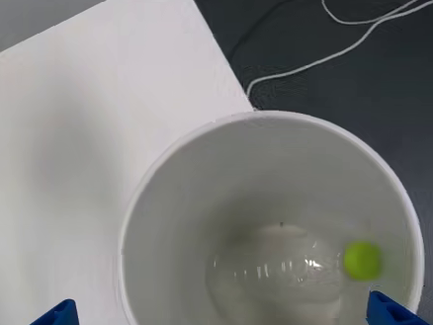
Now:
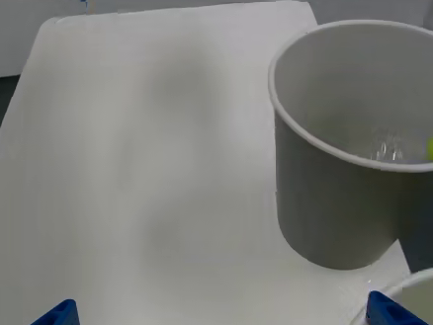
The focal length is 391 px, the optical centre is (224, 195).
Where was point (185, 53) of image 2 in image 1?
[59, 106]
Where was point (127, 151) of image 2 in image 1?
[36, 270]
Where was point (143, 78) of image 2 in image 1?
[24, 160]
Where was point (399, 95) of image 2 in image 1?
[296, 169]
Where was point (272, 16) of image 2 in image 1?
[142, 10]
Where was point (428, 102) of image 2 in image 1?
[330, 180]
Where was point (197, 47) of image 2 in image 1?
[69, 92]
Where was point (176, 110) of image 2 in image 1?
[72, 193]
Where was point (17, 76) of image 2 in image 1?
out of view
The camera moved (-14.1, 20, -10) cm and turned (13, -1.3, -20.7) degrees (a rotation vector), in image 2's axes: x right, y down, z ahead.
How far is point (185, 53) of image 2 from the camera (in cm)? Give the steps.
In image 1: (59, 106)
Lens distortion: small
With the camera's turn undone = (59, 106) rotated by (-13, 1.3, 20.7) degrees = (100, 147)
Shift in y = 147 - 53 = 94 px
Pixels from centre = 147 - 195 = -48 px
Depth = (focal length * move down - pixels from centre * move ahead) / shift = (391 * 20 - (-48) * (-10)) / 94 = (7820 - 480) / 94 = 7340 / 94 = 78.1 cm
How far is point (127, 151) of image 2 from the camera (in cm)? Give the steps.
In image 1: (36, 270)
Lens distortion: small
With the camera's turn undone = (36, 270) rotated by (-13, 1.3, 20.7) degrees = (6, 289)
Shift in y = 289 - 151 = 138 px
Pixels from centre = 289 - 195 = 94 px
Depth = (focal length * move down - pixels from centre * move ahead) / shift = (391 * 20 - 94 * (-10)) / 138 = (7820 - (-940)) / 138 = 8760 / 138 = 63.5 cm
